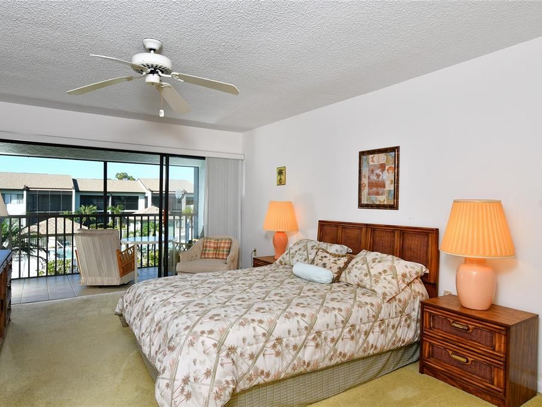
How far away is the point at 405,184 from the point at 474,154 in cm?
66

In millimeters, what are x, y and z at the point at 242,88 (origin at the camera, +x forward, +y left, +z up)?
(3617, 292, 1172)

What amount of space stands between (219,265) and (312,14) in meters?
3.35

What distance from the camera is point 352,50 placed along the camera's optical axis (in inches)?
106

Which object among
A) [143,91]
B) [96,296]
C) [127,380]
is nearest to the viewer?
[127,380]

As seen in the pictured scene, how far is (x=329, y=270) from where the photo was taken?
3.19 meters

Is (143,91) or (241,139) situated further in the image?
(241,139)

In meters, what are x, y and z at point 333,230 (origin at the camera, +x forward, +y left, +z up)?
(4.08, -0.71, -0.31)

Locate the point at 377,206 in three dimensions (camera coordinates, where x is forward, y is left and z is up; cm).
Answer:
(362, -107, -3)

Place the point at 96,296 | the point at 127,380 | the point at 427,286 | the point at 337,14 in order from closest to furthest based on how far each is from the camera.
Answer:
the point at 337,14, the point at 127,380, the point at 427,286, the point at 96,296

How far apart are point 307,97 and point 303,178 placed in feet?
3.59

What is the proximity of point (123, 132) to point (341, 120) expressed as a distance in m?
2.96

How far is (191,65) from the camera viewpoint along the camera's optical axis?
2.99 m

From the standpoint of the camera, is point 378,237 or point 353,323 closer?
point 353,323

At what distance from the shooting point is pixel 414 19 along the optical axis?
88.2 inches

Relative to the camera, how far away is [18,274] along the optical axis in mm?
5723

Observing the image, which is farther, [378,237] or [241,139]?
[241,139]

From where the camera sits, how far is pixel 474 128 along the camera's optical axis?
9.41 feet

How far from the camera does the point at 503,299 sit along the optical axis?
2.67 meters

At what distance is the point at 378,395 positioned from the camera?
95.6 inches

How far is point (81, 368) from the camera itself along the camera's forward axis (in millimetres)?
2730

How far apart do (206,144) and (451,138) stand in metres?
3.64

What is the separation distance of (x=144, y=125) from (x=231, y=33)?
9.99 ft
